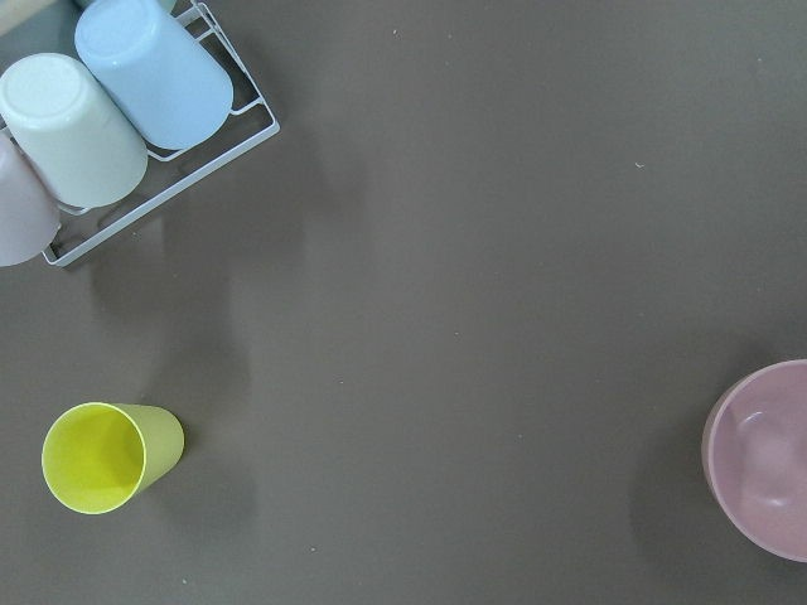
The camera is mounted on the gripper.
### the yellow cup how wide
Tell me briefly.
Approximately 0.096 metres.

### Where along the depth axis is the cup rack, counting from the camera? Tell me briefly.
It's about 0.481 metres away.

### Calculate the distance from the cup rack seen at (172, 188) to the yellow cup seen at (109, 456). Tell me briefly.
Around 0.217 metres, point to point.

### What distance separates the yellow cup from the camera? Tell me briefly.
Approximately 0.448 metres.

